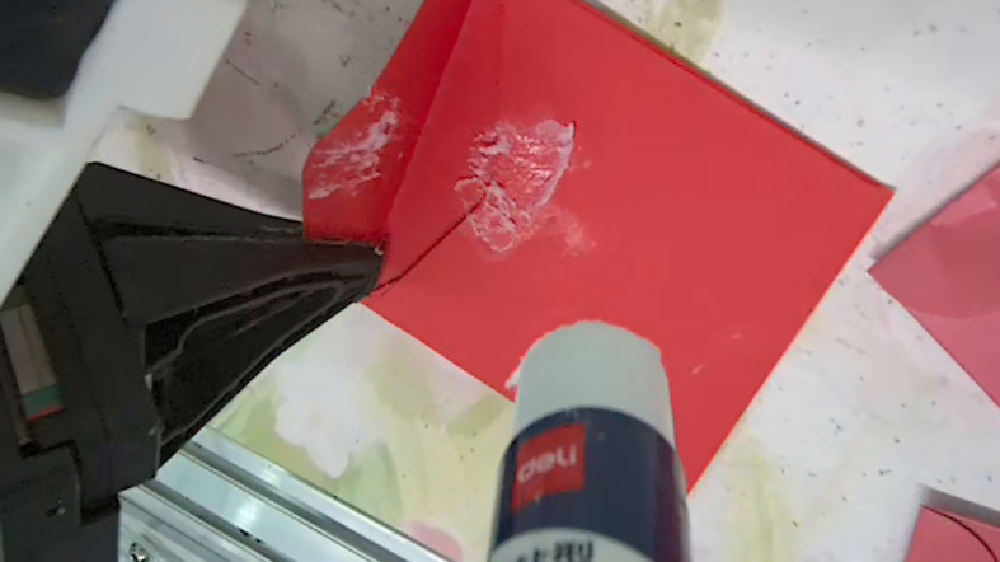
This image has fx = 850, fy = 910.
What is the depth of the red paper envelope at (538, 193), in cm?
20.9
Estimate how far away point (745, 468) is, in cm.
23.6
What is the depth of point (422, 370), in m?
0.272
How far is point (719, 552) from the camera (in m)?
0.250
